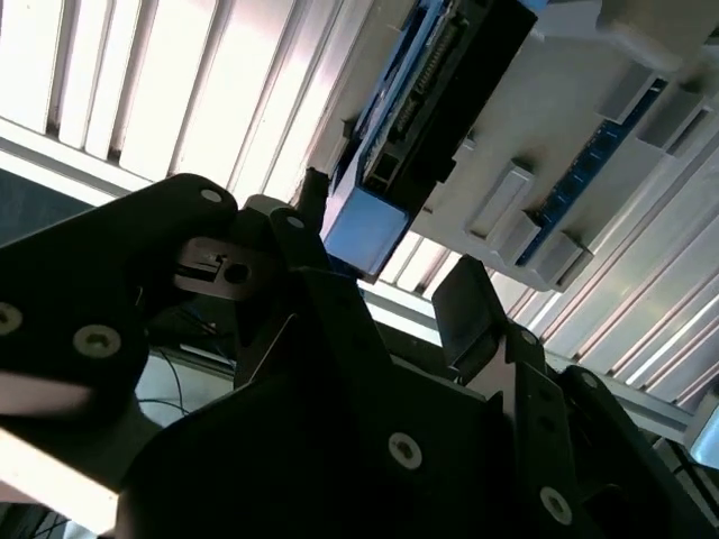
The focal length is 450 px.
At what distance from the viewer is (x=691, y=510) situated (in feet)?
0.275

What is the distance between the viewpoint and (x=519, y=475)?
0.224 ft

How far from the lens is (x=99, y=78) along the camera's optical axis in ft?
0.896

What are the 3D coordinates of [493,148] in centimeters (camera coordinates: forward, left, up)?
(28.5, -8.7, 7.6)

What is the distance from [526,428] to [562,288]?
262 mm

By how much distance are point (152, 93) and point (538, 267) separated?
0.289 metres

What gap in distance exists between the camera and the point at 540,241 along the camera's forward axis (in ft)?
0.957

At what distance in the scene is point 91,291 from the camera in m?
0.068

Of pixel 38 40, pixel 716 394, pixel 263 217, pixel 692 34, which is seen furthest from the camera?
pixel 716 394

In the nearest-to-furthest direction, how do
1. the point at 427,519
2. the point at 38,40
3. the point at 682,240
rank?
the point at 427,519
the point at 38,40
the point at 682,240

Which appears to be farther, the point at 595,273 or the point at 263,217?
the point at 595,273

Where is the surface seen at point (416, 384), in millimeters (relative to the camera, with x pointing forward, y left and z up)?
(84, -11, -22)

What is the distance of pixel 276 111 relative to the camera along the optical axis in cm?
28.3

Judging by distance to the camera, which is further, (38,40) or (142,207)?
(38,40)

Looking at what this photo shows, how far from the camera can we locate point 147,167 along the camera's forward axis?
0.302 m

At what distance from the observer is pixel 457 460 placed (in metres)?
0.073

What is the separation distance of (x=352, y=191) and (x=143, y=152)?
0.701 ft

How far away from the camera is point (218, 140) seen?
0.960ft

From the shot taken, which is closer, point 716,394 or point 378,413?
point 378,413

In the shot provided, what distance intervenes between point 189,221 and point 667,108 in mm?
300

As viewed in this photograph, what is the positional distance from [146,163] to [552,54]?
267mm

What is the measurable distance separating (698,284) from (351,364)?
0.382 m

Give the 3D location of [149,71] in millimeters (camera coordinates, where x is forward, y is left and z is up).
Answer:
(271, 128, 121)
